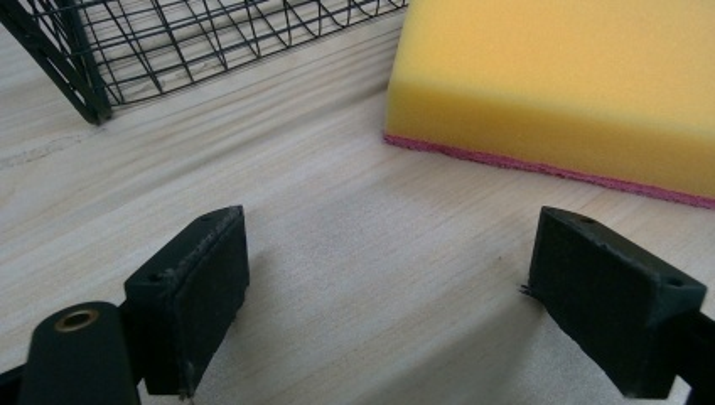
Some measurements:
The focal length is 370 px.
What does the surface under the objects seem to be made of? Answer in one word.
Wood
Which one is closer to the lens, pixel (231, 73) or pixel (680, 49), in this image?
pixel (680, 49)
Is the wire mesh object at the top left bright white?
No, it's dark, nearly black.
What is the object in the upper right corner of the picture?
It is a sponge with a thin scouring layer on its underside.
For pixel (606, 313) and pixel (144, 218), which is farther from the camera?
pixel (144, 218)
Give me the range from the camera to the tabletop at pixel (321, 253).
approx. 4.3 inches
Who's closer to the camera, pixel (380, 127) or the sponge at pixel (557, 76)?
the sponge at pixel (557, 76)
